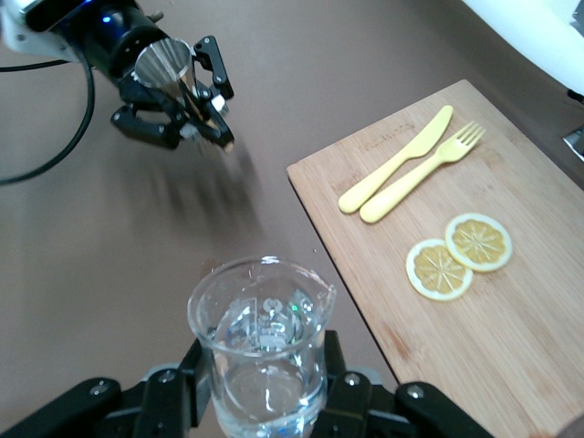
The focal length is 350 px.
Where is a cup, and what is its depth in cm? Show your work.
Position in the image: (260, 312)
Edge pixels: (203, 347), (323, 347)
Span in the image = 323 - 203 = 120 px
Actual span: about 4.6 cm
Distance from the camera = focal length * actual span / span in the image = 350 * 4.6 / 120 = 13.4 cm
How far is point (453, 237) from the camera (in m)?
0.33
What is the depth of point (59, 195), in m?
0.49
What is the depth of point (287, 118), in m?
0.46
